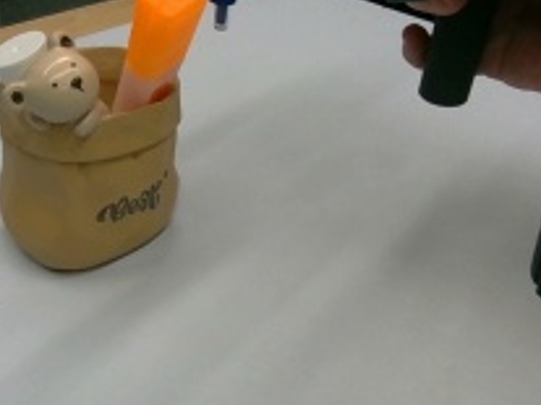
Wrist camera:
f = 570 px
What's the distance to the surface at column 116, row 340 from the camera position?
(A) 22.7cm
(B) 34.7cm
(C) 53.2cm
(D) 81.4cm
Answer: (A)
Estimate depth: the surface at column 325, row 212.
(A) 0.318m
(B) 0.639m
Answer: (A)
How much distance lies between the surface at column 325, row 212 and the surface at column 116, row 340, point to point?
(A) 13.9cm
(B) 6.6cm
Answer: (A)
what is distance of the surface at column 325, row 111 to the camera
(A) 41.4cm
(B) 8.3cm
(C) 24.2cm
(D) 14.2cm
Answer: (A)
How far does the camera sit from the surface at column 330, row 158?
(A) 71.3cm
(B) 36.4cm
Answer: (B)
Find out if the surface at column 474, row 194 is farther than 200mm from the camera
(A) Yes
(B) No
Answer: (A)
